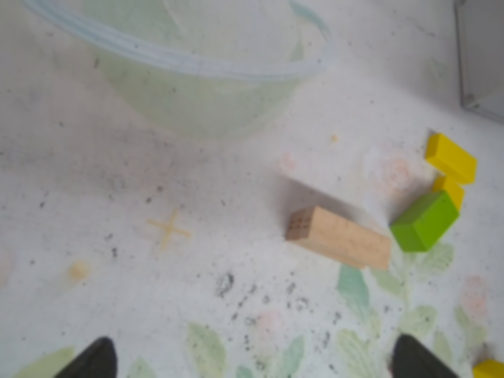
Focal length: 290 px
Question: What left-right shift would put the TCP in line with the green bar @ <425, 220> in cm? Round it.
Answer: 16 to the right

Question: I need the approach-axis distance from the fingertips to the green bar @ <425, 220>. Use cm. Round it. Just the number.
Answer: 17

